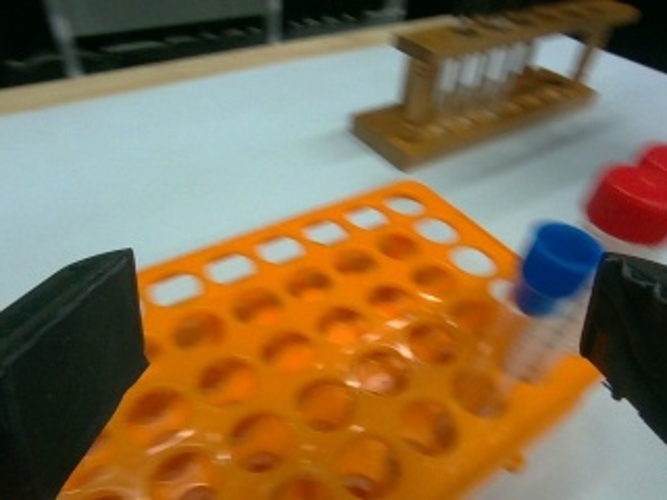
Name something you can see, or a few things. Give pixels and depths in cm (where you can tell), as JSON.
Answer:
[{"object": "blue-capped tube", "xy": [549, 282]}, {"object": "orange rack", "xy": [315, 344], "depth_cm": 15.5}]

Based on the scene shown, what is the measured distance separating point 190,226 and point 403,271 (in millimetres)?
143

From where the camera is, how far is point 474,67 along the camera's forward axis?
0.34 m

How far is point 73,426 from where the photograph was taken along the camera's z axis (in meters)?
0.07

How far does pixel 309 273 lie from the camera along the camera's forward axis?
0.596ft

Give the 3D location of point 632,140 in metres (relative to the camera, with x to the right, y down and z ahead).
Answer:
(0.255, -0.094, 0.392)

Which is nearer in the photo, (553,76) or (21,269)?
(21,269)

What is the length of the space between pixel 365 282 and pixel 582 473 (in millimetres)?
115

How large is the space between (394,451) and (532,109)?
34.7cm

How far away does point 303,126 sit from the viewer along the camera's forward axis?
1.198 feet

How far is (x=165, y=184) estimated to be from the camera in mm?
296

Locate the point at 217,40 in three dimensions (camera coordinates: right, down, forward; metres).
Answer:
(-0.552, -0.998, 2.134)

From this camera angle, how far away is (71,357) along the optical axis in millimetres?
68

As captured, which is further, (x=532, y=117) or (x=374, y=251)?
(x=532, y=117)

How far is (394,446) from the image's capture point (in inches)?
5.18

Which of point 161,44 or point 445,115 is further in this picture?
point 161,44

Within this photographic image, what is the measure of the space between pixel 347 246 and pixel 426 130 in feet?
0.61

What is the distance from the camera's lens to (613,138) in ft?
1.29
